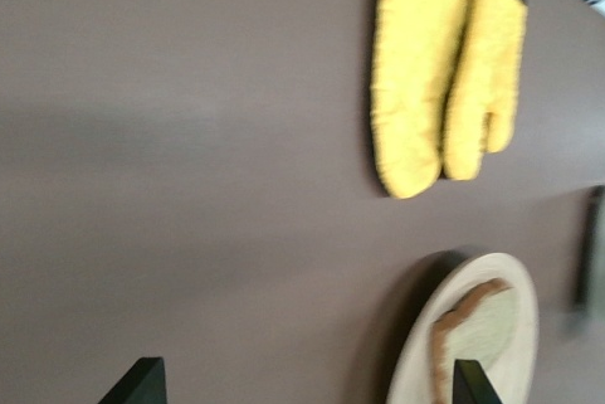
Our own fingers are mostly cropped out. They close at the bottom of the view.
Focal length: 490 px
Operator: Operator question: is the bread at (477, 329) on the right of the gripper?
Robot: yes
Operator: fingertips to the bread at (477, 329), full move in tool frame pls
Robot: 6.3 in to the right, 4.2 in down, 14.0 in forward
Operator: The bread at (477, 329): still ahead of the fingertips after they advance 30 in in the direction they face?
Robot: no
